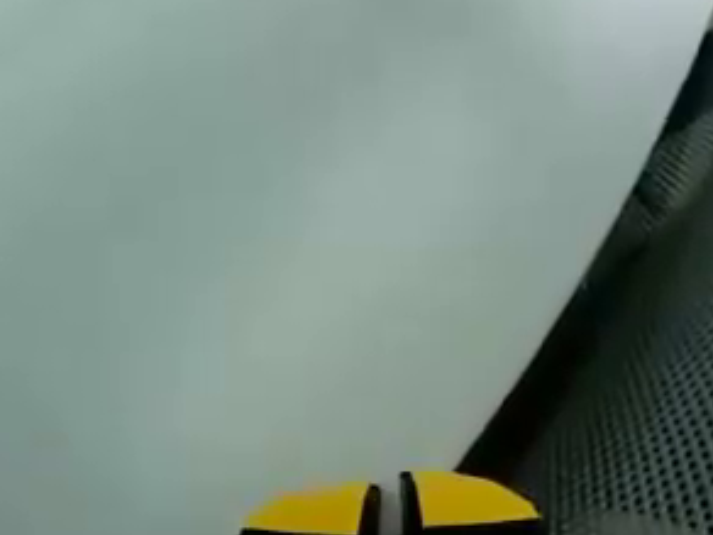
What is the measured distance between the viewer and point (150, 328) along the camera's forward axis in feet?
0.50

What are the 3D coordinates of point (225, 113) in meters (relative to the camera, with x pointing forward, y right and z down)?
(0.192, -0.052, -0.059)

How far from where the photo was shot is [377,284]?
0.495 ft

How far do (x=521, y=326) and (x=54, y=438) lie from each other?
0.15 m

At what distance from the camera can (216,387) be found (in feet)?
0.47

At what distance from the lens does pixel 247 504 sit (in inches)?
4.96

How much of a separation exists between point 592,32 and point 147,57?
0.20m

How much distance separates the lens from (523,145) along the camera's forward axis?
0.17 m

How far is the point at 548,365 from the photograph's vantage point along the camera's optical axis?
0.14 meters

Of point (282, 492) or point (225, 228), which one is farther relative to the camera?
point (225, 228)

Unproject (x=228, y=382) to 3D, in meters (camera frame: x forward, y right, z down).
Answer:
(0.142, -0.037, 0.033)

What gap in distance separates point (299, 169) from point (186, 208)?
42mm

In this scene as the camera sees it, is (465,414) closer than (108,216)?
Yes

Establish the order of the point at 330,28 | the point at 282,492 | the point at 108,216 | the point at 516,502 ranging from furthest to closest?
1. the point at 330,28
2. the point at 108,216
3. the point at 282,492
4. the point at 516,502

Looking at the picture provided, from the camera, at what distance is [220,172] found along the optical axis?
178 mm

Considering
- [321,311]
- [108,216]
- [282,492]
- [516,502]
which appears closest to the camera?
[516,502]

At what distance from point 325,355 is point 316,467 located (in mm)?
32

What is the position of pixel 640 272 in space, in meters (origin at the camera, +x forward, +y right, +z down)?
(0.152, 0.093, 0.003)

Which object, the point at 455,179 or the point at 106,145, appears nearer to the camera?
the point at 455,179

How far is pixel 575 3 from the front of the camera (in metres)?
0.20

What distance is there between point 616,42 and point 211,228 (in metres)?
0.18

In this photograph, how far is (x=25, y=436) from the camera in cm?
14.0

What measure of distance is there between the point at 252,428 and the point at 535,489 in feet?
0.26
